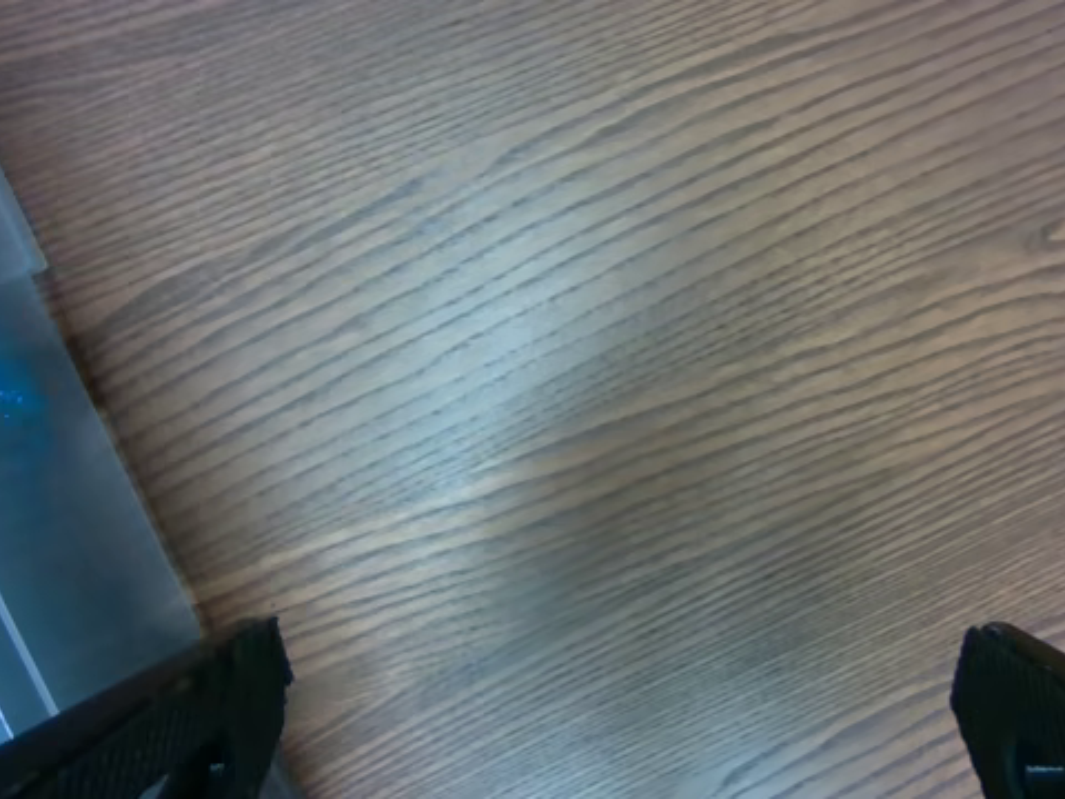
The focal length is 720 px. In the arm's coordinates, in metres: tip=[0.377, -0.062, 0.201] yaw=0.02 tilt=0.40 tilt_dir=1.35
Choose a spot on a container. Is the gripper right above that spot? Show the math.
Container: at (5, 447)
Where the gripper would land: (571, 459)
Error right in the picture ≈ -0.182 m
Error up in the picture ≈ 0.013 m
Picture right, in the arm's axes = (cos(yaw), sin(yaw)) = (cos(0.02), sin(0.02)) = (1.000, 0.020)
Picture up, in the arm's axes = (-sin(yaw), cos(yaw)) = (-0.020, 1.000)
Move = error right × picture right + error up × picture up = -0.182 × (1.000, 0.020) + 0.013 × (-0.020, 1.000) = (-0.182, 0.009) m
Goal = tip + move = (0.377, -0.062) + (-0.182, 0.009) = (0.195, -0.053) m
Length of the move = √((-0.182)² + 0.009²) = 0.182 m
Lined up (within 0.02 m)? 0.182 ≥ 0.02, so no
